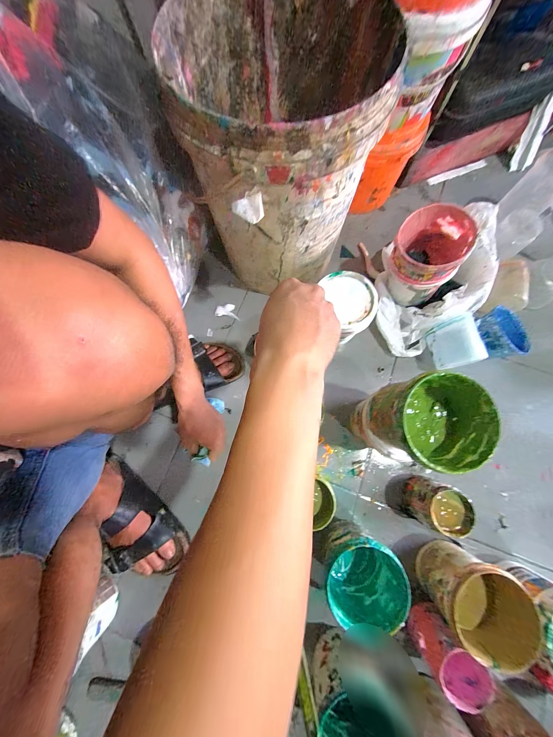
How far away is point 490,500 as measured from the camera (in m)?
0.507

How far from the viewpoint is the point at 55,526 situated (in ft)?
0.825

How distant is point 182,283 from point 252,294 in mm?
185

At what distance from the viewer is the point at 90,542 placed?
0.889 feet

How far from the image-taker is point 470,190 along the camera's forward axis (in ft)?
2.296

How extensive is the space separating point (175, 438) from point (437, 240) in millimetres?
711

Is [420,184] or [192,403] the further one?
[420,184]

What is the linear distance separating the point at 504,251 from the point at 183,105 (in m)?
0.709

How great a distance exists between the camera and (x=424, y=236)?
1.665 feet

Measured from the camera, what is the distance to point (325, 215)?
393 millimetres

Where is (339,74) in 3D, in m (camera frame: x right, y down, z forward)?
(0.111, -0.520, 0.428)

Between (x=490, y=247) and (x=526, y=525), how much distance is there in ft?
1.878

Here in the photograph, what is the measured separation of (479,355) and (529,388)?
0.163m

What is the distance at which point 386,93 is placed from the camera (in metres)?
0.269

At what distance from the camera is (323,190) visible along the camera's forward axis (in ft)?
1.116

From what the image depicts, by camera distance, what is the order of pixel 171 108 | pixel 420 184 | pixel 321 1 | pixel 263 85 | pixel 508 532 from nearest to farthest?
pixel 171 108 < pixel 321 1 < pixel 263 85 < pixel 508 532 < pixel 420 184

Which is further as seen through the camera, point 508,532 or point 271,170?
point 508,532

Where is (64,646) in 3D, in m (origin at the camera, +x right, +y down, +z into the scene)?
(-0.161, 0.211, 0.184)

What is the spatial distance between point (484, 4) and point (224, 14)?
37.2 centimetres

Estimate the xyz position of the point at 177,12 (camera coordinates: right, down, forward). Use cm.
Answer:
(-12.7, -45.8, 31.1)

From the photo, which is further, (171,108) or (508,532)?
(508,532)

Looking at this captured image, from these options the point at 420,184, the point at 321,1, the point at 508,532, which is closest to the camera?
the point at 321,1

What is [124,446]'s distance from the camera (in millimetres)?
538
